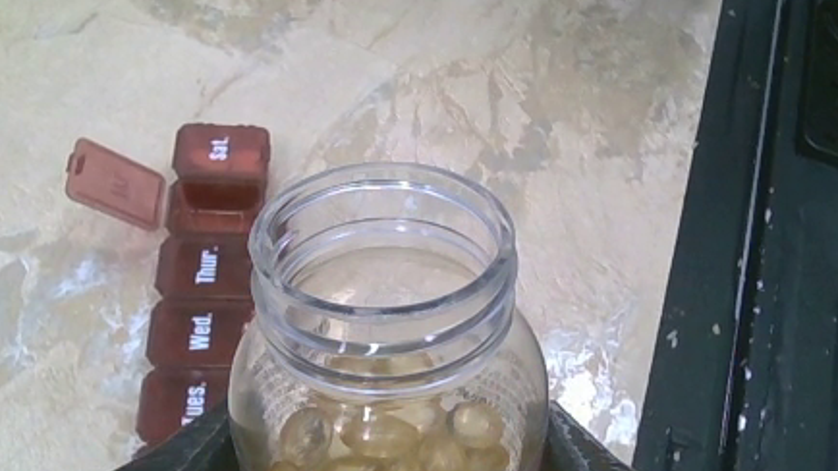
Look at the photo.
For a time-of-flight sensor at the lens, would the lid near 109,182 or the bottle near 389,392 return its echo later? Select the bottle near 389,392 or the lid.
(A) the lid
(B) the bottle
(A) the lid
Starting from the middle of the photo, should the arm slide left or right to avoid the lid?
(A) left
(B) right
(B) right
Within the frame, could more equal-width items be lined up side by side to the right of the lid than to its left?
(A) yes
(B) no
(A) yes
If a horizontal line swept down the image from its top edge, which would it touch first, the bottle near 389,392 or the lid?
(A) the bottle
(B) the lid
(B) the lid
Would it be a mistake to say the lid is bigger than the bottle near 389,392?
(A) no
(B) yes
(B) yes
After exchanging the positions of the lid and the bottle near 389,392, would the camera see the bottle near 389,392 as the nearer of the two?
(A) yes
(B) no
(B) no
